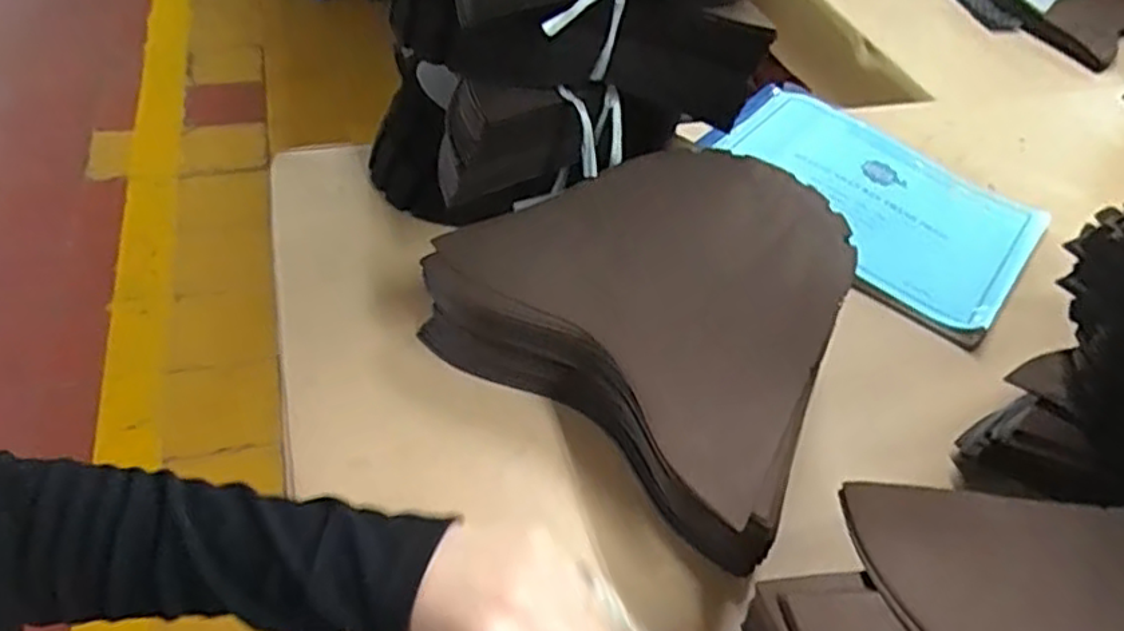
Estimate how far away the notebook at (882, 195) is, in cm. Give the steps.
Endpoints: (710, 131), (1014, 283)
Actual size ≈ 31.3 cm
Size in the image = √((1014 − 710)² + (283 − 131)²) = 340 px
Focal length ≈ 790 px
Depth = focal length × actual size / size in the image = 790 × 31.3 / 340 = 72.7 cm
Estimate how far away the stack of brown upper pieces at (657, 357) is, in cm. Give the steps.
Endpoints: (432, 239), (783, 502)
Actual size ≈ 29.4 cm
Size in the image = √((783 − 432)² + (502 − 239)²) = 439 px
Depth = focal length × actual size / size in the image = 790 × 29.4 / 439 = 52.9 cm
